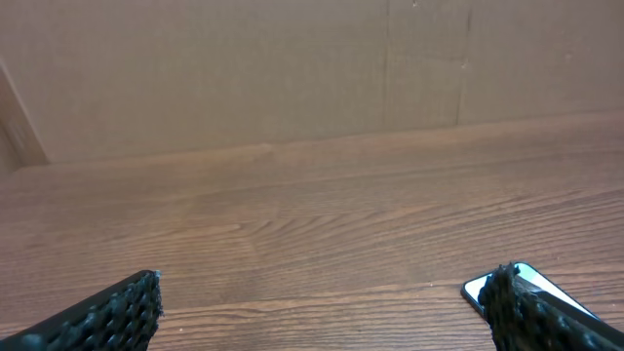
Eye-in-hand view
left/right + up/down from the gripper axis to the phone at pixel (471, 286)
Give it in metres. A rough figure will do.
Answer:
right by 0.14 m; down by 0.14 m
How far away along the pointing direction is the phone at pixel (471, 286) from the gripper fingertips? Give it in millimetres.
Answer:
142 mm
